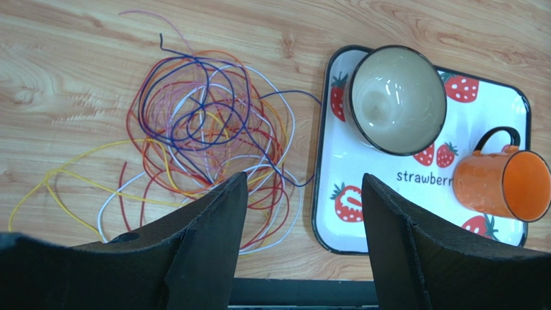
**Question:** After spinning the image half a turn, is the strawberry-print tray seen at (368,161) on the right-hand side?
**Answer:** no

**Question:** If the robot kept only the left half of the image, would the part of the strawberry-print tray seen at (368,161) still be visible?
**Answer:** no

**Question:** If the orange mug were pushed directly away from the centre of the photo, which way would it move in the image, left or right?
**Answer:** right

